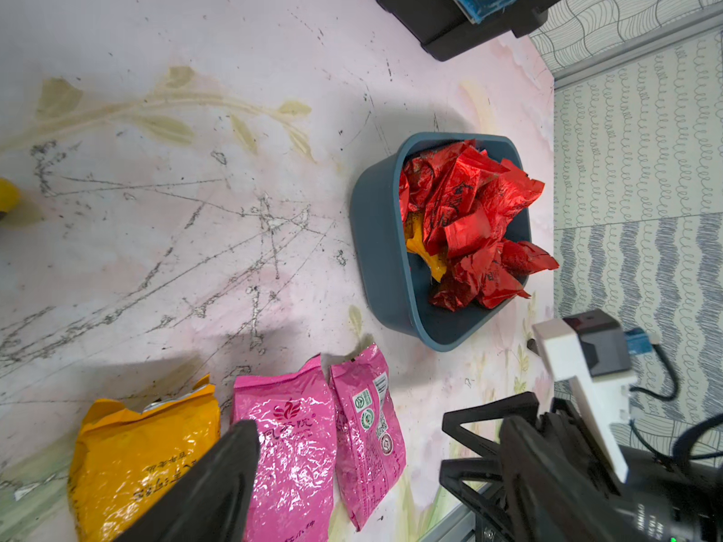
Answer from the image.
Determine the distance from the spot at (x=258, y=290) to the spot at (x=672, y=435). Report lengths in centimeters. 77.1cm
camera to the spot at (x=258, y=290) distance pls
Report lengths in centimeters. I'd say 21.2cm.
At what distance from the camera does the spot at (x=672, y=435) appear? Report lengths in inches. Roughly 21.1in.
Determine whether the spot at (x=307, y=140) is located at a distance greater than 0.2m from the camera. yes
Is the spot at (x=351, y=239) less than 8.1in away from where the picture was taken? no
